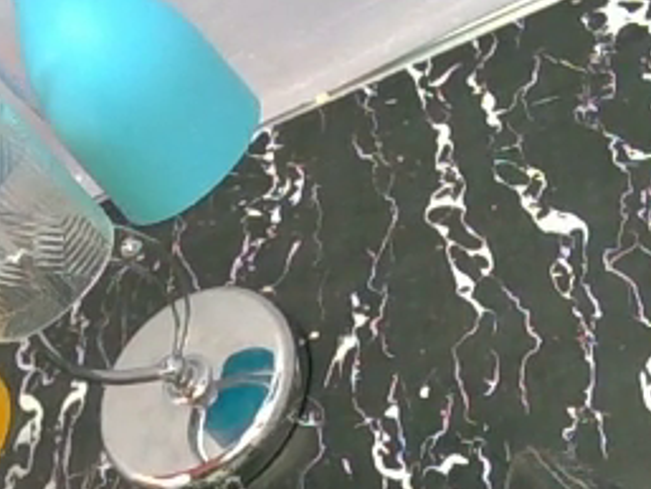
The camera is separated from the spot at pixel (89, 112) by four hundred four millimetres.
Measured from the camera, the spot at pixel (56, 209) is three hundred fifty-nine millimetres away.
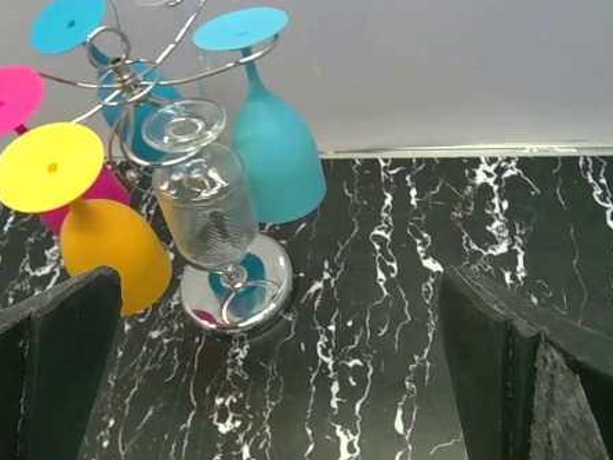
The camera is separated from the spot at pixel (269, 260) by six hundred sixty-seven millimetres.
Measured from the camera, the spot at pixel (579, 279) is six hundred two millimetres away.
